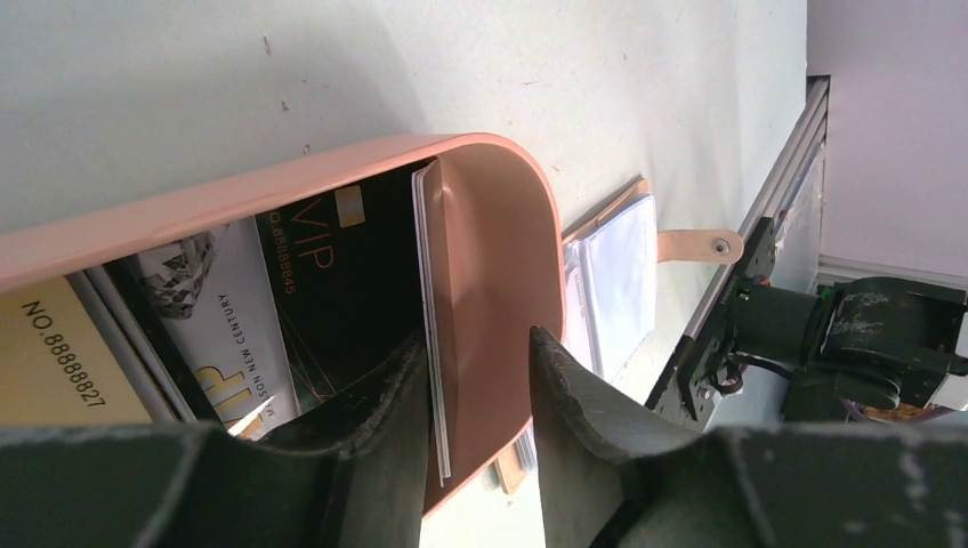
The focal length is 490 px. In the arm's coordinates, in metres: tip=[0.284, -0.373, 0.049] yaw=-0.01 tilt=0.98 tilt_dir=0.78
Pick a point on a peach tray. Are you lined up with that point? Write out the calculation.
Peach tray: pixel (491, 150)
Where the gripper would land if lowered straight down: (405, 307)
Offset right in the picture ≈ 0.001 m
Offset up in the picture ≈ 0.054 m
Picture right, in the arm's axes = (cos(yaw), sin(yaw)) = (cos(-0.01), sin(-0.01)) = (1.000, -0.010)
Picture up, in the arm's axes = (-sin(yaw), cos(yaw)) = (0.010, 1.000)
Move = offset right · picture right + offset up · picture up = 0.001 · (1.000, -0.010) + 0.054 · (0.010, 1.000) = (0.002, 0.054) m
Target = tip + move = (0.284, -0.373) + (0.002, 0.054) = (0.286, -0.319) m
Length of the move = √(0.002² + 0.054²) = 0.054 m
Lined up (within 0.02 m)? 0.054 ≥ 0.02, so no
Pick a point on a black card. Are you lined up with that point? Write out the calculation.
Black card: pixel (332, 287)
Where the gripper would land if lowered straight down: (405, 307)
Offset right in the picture ≈ -0.034 m
Offset up in the picture ≈ 0.018 m
Picture right, in the arm's axes = (cos(yaw), sin(yaw)) = (cos(-0.01), sin(-0.01)) = (1.000, -0.010)
Picture up, in the arm's axes = (-sin(yaw), cos(yaw)) = (0.010, 1.000)
Move = offset right · picture right + offset up · picture up = -0.034 · (1.000, -0.010) + 0.018 · (0.010, 1.000) = (-0.034, 0.018) m
Target = tip + move = (0.284, -0.373) + (-0.034, 0.018) = (0.250, -0.355) m
Length of the move = √((-0.034)² + 0.018²) = 0.038 m
Lined up (within 0.02 m)? 0.038 ≥ 0.02, so no
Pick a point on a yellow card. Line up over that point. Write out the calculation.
Yellow card: pixel (58, 365)
Where the gripper would land if lowered straight down: (405, 307)
Offset right in the picture ≈ -0.095 m
Offset up in the picture ≈ 0.015 m (measured in the arm's xy plane; from this camera angle, the point appears below the landing spot)
Picture right, in the arm's axes = (cos(yaw), sin(yaw)) = (cos(-0.01), sin(-0.01)) = (1.000, -0.010)
Picture up, in the arm's axes = (-sin(yaw), cos(yaw)) = (0.010, 1.000)
Move = offset right · picture right + offset up · picture up = -0.095 · (1.000, -0.010) + 0.015 · (0.010, 1.000) = (-0.095, 0.016) m
Target = tip + move = (0.284, -0.373) + (-0.095, 0.016) = (0.189, -0.357) m
Length of the move = √((-0.095)² + 0.016²) = 0.096 m
Lined up before the move (within 0.02 m)? 0.096 ≥ 0.02, so no
